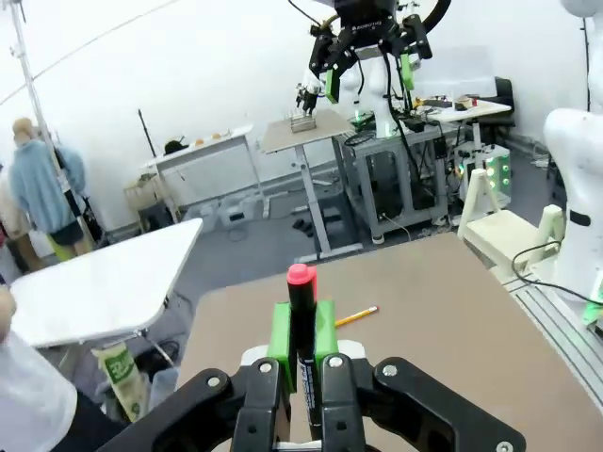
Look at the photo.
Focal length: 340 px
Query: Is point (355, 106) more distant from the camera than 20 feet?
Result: no
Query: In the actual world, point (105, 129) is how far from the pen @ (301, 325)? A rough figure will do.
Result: 14 feet
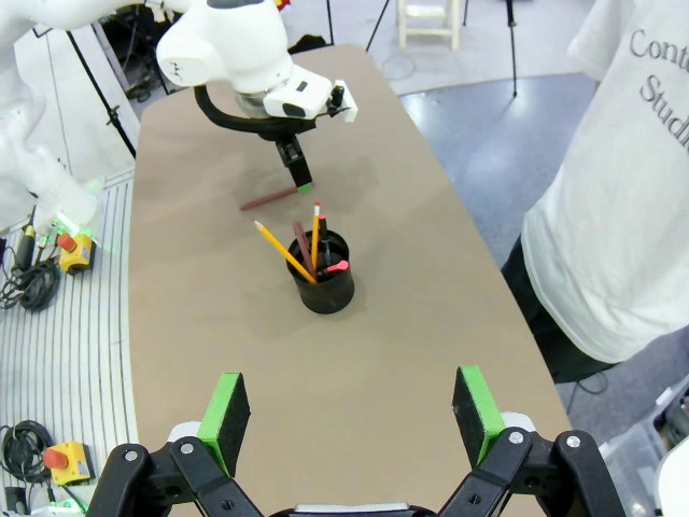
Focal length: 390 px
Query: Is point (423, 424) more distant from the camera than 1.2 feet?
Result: yes
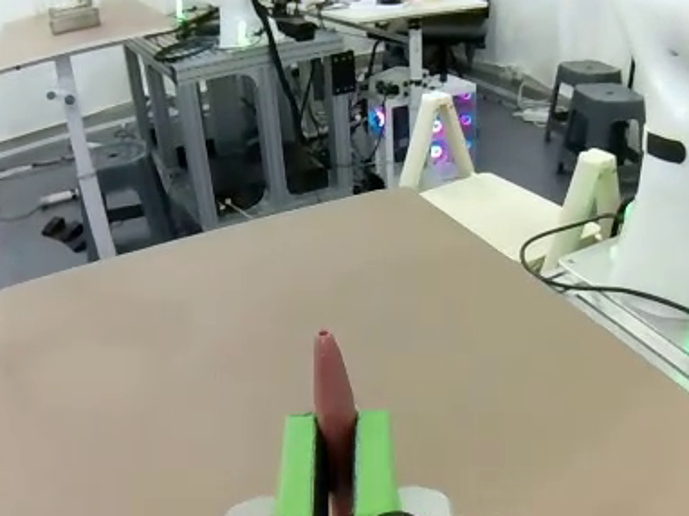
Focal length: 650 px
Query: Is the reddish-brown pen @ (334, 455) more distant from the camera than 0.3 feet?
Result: yes
